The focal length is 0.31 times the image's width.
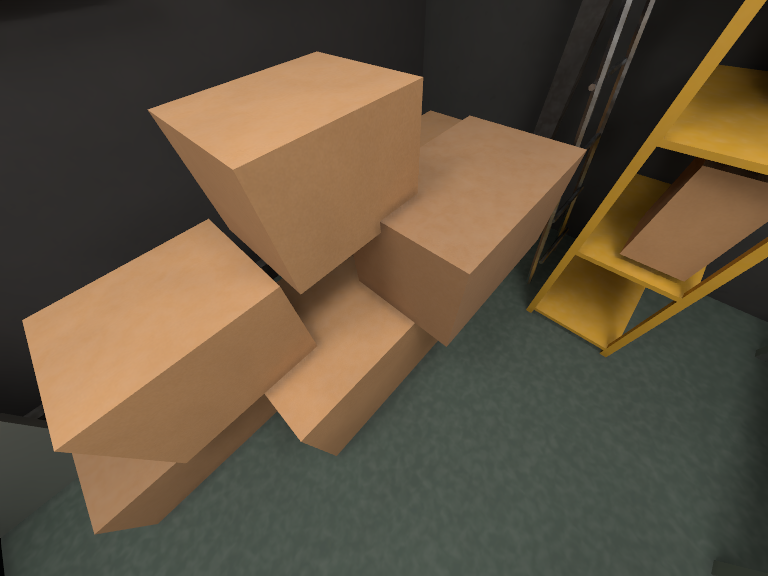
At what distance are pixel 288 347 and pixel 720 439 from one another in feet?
7.517

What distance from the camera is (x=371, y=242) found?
1.045m

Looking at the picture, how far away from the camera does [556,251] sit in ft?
7.501

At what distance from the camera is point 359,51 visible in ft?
6.106

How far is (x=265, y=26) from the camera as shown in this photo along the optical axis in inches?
55.82

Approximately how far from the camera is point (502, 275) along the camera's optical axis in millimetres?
1243

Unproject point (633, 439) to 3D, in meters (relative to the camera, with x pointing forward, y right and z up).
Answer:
(1.473, 1.362, -0.827)

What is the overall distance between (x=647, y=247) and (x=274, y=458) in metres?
2.196

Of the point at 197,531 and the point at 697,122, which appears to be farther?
the point at 197,531

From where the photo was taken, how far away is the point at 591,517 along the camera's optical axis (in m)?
1.298

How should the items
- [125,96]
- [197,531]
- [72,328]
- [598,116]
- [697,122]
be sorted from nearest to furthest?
[72,328]
[697,122]
[125,96]
[197,531]
[598,116]

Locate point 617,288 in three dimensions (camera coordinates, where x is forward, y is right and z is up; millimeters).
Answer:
(1951, 1689, -4)

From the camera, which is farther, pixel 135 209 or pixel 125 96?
pixel 135 209

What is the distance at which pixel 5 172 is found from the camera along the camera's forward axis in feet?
3.511

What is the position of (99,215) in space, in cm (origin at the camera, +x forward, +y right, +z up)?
(133.9, -141.2, 36.0)

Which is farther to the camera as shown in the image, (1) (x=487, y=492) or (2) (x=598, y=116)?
(2) (x=598, y=116)

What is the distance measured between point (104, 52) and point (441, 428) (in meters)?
2.337

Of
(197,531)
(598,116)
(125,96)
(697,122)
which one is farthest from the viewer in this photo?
(598,116)

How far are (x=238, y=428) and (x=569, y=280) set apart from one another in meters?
2.385

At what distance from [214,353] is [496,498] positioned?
1.488 meters

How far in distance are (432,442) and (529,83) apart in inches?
97.10

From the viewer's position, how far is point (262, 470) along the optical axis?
148.9 cm

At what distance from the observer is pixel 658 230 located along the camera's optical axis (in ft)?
3.926
